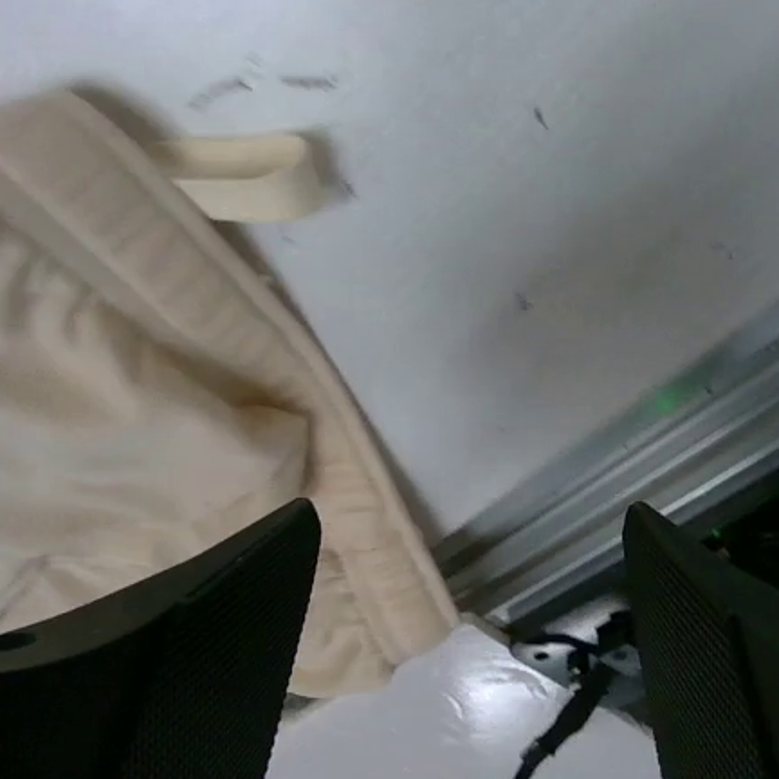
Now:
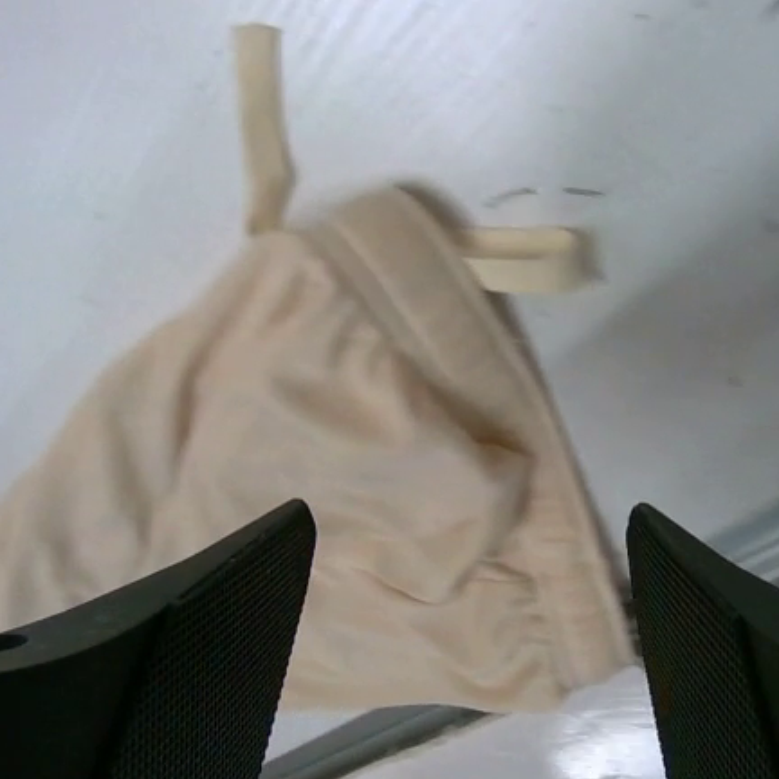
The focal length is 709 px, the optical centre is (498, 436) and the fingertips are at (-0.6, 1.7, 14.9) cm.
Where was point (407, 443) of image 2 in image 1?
[137, 417]
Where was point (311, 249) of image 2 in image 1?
out of view
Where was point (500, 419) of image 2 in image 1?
[260, 376]
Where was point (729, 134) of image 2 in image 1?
out of view
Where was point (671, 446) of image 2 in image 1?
[467, 385]
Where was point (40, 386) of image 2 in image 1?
out of view
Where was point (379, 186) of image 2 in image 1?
[42, 89]
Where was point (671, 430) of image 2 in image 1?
[464, 367]
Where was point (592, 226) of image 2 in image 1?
[325, 127]
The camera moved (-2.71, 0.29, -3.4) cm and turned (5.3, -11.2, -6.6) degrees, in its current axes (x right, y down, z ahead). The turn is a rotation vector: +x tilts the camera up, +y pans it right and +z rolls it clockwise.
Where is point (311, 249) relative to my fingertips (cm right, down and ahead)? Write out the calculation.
Same point in image 1: out of view, so can't triangulate
Depth ≈ 23.3 cm
Right of the camera = (x − centre x) × depth / focal length = (311 − 498) × 23.3 / 709 = -6.1 cm
Down from the camera = (y − centre y) × depth / focal length = (249 − 436) × 23.3 / 709 = -6.1 cm
From the fingertips = (right, down, depth) − fingertips = (-6.1, -6.1, 23.3) − (-0.6, 1.7, 14.9) = (-5.5, -7.8, 8.4) cm
If I closed now, would that point be between the fingertips? no
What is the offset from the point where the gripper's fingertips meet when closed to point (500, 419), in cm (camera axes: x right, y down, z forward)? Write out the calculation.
Same point in image 1: (260, 376)
Lens distortion: small
Without the rotation = (260, 376) rotated by (-5.3, 11.2, 6.6) degrees = (411, 425)
Shift in x = 411 − 500 = -89 px
Pixels from centre = 411 − 498 = -87 px
Depth = (focal length × move right − pixels from centre × move ahead) / shift = (709 × (-2.71) − (-87) × (-3.4)) / (-89) = (-1921.39 − 295.8) / (-89) = -2217.19 / (-89) = 24.9 cm
Right of the camera = (x − centre x) × depth / focal length = (500 − 498) × 24.9 / 709 = 0.1 cm
Down from the camera = (y − centre y) × depth / focal length = (419 − 436) × 24.9 / 709 = -0.6 cm
From the fingertips = (right, down, depth) − fingertips = (0.1, -0.6, 24.9) − (-0.6, 1.7, 14.9) = (0.7, -2.3, 10.0) cm
If I closed now, would that point be between the fingertips? no
